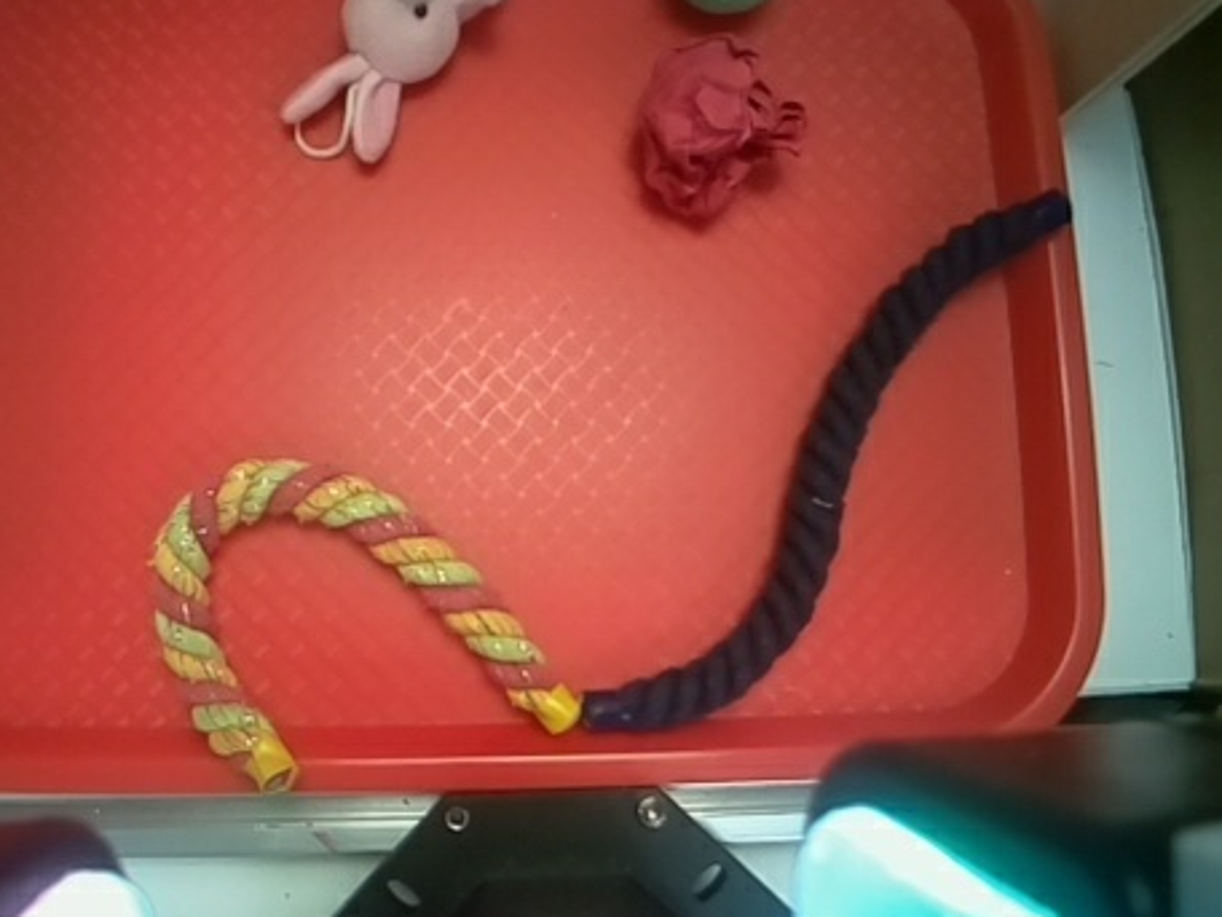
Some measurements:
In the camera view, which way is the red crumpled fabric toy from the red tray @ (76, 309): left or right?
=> Right.
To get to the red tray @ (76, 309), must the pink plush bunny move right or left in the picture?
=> Left.
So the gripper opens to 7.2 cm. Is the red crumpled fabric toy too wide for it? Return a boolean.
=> False
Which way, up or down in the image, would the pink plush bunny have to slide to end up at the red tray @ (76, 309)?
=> Down.
